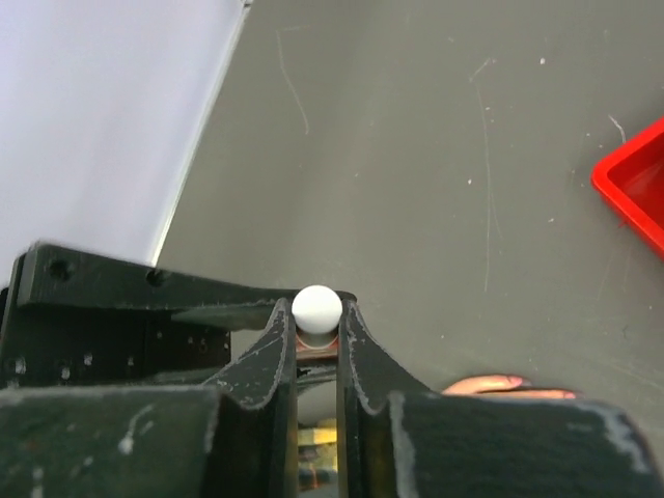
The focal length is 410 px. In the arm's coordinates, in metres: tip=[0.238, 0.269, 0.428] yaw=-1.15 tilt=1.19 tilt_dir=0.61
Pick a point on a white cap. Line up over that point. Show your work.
White cap: at (316, 303)
Where the gripper would land: (463, 350)
Error right in the image ≈ 0.008 m (as if seen from straight overhead; perspective puts the point's pixel left of the landing spot)
Error up in the image ≈ -0.002 m
Image right, in the arm's axes = (cos(yaw), sin(yaw)) = (cos(-1.15), sin(-1.15)) = (0.408, -0.913)
Image up, in the arm's axes = (-sin(yaw), cos(yaw)) = (0.913, 0.408)
Move = error right · image right + error up · image up = 0.008 · (0.408, -0.913) + (-0.002) · (0.913, 0.408) = (0.001, -0.008) m
Goal = tip + move = (0.238, 0.269) + (0.001, -0.008) = (0.239, 0.261) m
Distance to move = √(0.001² + (-0.008)²) = 0.008 m
Lined up before moving (within 0.02 m)? 0.008 < 0.02, so yes
